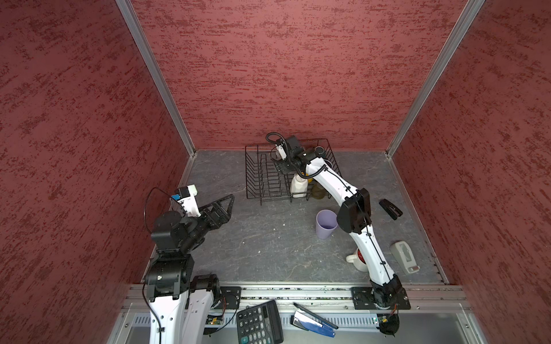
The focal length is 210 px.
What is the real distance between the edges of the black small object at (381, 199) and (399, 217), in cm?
10.8
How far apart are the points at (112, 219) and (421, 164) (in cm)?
129.9
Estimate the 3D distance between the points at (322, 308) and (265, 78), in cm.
94.2
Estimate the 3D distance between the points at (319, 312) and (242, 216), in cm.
48.5
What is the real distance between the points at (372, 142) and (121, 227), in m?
1.260
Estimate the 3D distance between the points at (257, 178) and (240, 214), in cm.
20.8
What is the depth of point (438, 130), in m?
0.905
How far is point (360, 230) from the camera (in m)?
0.630
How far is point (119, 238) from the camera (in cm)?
72.2
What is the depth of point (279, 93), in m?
0.983
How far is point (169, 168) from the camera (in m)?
1.042
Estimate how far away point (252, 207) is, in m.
0.999
